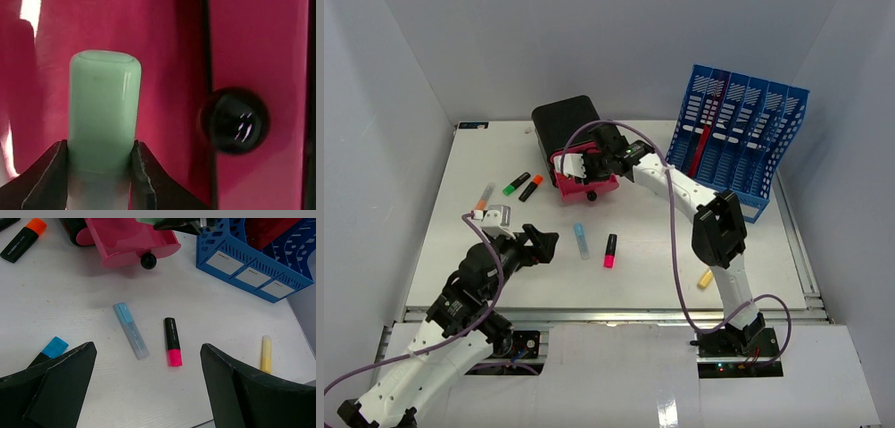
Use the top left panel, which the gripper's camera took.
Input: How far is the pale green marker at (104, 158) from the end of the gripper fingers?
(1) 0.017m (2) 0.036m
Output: (1) 0.017m
